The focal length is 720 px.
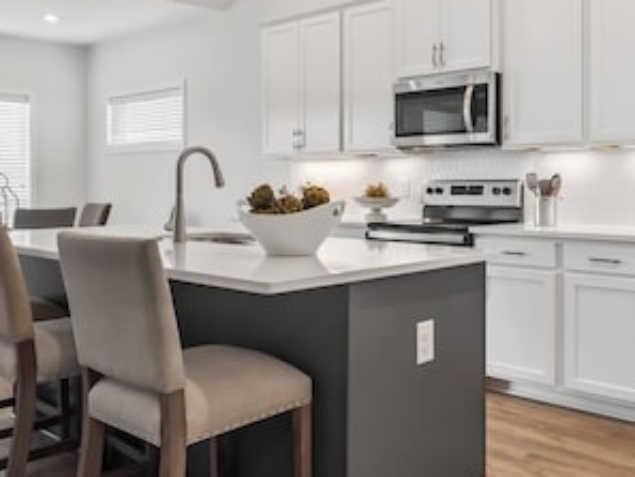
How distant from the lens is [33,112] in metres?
8.08

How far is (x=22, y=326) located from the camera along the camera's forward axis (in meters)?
2.34

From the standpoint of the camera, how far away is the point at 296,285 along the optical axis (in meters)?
1.79

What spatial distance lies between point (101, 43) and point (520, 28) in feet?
18.6

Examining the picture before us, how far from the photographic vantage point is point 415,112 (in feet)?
14.4

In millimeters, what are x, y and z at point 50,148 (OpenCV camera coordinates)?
(-2958, -1023, 8251)

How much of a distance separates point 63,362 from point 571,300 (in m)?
2.33

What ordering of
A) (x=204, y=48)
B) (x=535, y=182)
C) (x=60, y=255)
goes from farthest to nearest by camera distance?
(x=204, y=48) > (x=535, y=182) > (x=60, y=255)

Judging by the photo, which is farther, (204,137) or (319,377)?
(204,137)

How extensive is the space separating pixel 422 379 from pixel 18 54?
707cm

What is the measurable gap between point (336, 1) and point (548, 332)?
318 centimetres

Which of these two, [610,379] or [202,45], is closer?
[610,379]

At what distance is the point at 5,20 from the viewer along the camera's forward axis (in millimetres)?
6989

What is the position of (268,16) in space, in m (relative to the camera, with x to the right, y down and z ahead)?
(-0.41, -1.91, 6.06)

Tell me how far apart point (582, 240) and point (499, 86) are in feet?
3.59

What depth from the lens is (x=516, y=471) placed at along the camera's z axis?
2.88 metres

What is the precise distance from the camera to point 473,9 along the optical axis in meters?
4.02

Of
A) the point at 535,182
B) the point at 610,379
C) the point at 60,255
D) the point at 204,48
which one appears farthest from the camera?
the point at 204,48

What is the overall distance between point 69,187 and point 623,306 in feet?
22.1

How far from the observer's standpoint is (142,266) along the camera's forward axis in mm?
1747

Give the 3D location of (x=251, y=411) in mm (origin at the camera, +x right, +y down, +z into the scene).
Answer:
(-165, 445, 1921)

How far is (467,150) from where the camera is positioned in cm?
448

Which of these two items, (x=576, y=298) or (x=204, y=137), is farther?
(x=204, y=137)
